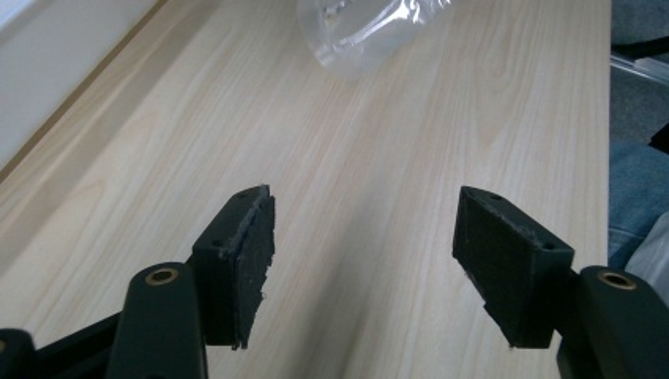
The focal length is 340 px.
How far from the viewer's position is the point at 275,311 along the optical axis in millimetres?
142

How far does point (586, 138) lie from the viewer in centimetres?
19.6

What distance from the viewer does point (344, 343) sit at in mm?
140

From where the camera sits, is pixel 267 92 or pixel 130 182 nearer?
pixel 130 182

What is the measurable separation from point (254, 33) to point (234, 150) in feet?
0.267

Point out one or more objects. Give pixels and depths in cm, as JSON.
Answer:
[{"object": "snack bag", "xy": [358, 40], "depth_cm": 21.0}]

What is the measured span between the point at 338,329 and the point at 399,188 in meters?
0.072

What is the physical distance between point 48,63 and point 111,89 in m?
0.032

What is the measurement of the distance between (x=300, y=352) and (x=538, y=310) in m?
0.096

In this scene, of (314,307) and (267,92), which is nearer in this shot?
(314,307)

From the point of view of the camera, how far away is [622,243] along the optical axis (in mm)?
272

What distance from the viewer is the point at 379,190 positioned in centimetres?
17.0

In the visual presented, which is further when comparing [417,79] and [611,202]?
[611,202]

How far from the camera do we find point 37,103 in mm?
150

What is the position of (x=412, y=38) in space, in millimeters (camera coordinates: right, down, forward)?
(49, -95, 216)

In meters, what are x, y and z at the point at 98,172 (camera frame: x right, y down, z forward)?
(-0.111, -0.008, 0.159)

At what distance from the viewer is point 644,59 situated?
1.241m

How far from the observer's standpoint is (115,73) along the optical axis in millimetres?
183
